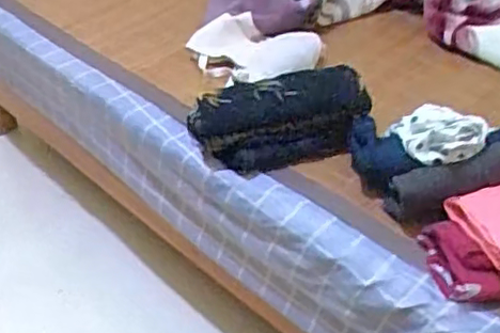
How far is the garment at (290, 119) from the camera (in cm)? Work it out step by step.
Edge pixels: (191, 135), (372, 102)
Real size ≈ 33.8 cm
Size in pixels = √((372 - 191)² + (135 - 102)²) = 184 px
Focal length ≈ 660 px
Depth = focal length × real size / size in pixels = 660 × 33.8 / 184 = 121.2 cm
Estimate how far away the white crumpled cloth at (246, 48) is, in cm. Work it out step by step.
Edge pixels: (193, 56), (319, 35)
Real size ≈ 27.4 cm
Size in pixels = √((319 - 193)² + (56 - 35)²) = 128 px
Depth = focal length × real size / size in pixels = 660 × 27.4 / 128 = 141.3 cm
